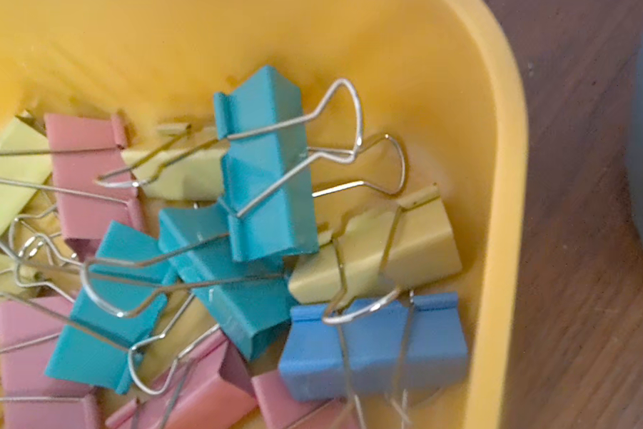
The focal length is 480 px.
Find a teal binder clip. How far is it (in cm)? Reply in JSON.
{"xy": [245, 294], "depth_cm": 15.5}
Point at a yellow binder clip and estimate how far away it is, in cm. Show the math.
Location: (397, 244)
Edges: (289, 283), (451, 227)
Size in the image = √((451 - 289)² + (283 - 227)²) = 171 px
Real size ≈ 5.3 cm
Depth = focal length · real size / size in the image = 480 · 5.3 / 171 = 14.9 cm
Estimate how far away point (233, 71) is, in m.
0.155
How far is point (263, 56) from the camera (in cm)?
14.8
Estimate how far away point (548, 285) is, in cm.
14.8
